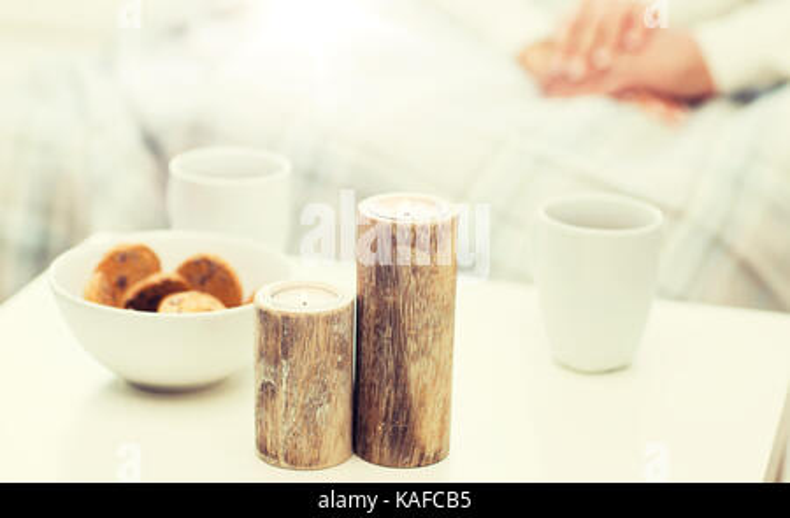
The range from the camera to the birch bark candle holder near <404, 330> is 102.5 cm.
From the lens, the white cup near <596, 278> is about 114.7 cm away.
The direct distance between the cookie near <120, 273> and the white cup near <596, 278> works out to 30.2 cm.
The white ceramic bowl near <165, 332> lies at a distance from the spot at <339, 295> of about 11.5 cm.
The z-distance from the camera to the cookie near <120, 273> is 115.0 cm.
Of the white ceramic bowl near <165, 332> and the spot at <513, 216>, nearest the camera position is the white ceramic bowl near <165, 332>.
